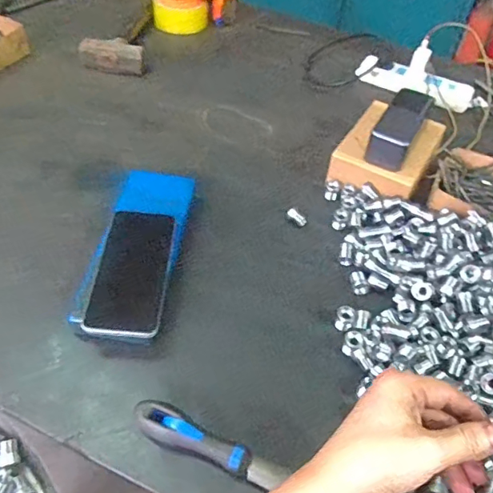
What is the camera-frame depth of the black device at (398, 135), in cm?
69.4
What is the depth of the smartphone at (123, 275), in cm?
54.1
